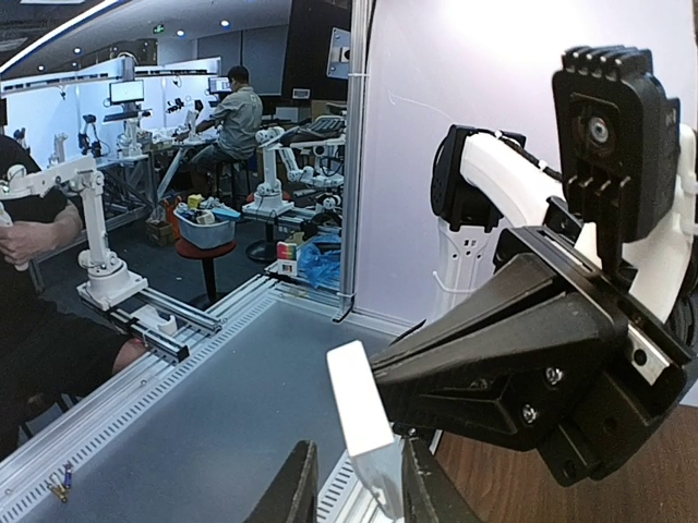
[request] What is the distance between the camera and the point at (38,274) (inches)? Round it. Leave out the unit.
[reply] 90
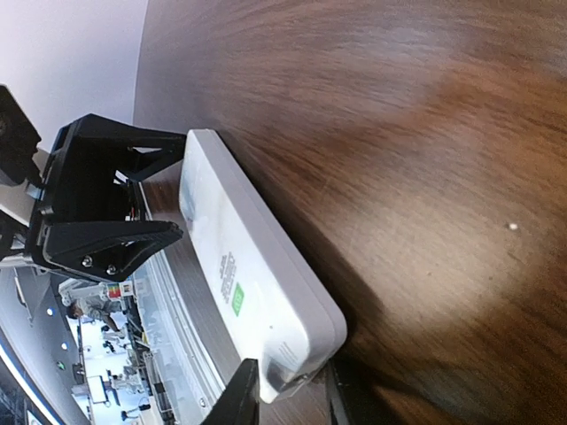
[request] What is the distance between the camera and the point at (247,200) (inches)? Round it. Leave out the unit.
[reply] 4
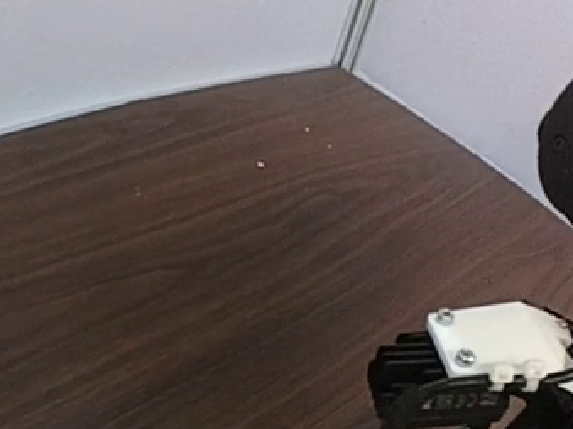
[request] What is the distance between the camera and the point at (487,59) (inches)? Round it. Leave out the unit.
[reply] 30
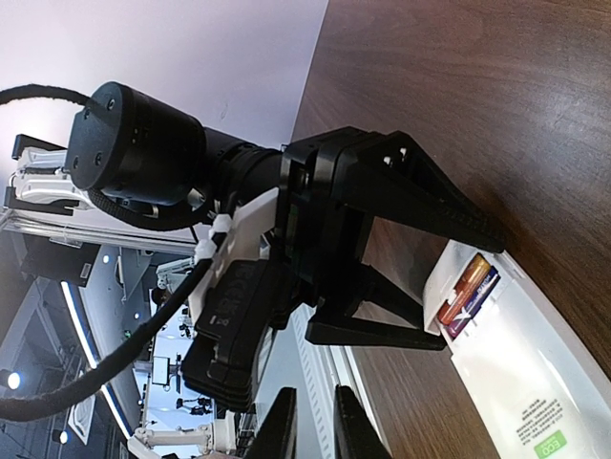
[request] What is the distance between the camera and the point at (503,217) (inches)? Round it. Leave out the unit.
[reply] 6
